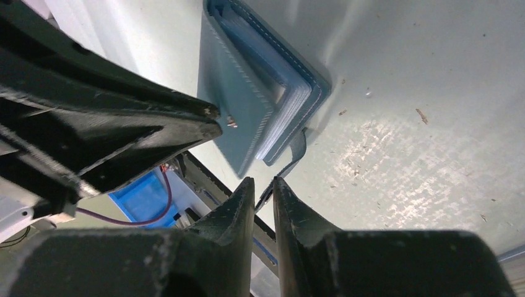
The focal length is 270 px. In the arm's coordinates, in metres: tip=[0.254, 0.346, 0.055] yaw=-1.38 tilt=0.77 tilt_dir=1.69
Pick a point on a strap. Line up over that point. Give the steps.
Strap: pixel (298, 143)
Where the gripper would land: (306, 144)
Offset right in the picture ≈ -0.005 m
Offset up in the picture ≈ -0.002 m
Picture right, in the arm's axes = (cos(yaw), sin(yaw)) = (cos(-1.38), sin(-1.38)) = (0.190, -0.982)
Picture up, in the arm's axes = (-sin(yaw), cos(yaw)) = (0.982, 0.190)
Move = offset right · picture right + offset up · picture up = -0.005 · (0.190, -0.982) + (-0.002) · (0.982, 0.190) = (-0.003, 0.005) m
Target = tip + move = (0.254, 0.346) + (-0.003, 0.005) = (0.251, 0.351) m
Length of the move = √((-0.003)² + 0.005²) = 0.006 m
Lined up already (within 0.02 m)? 0.006 < 0.02, so yes
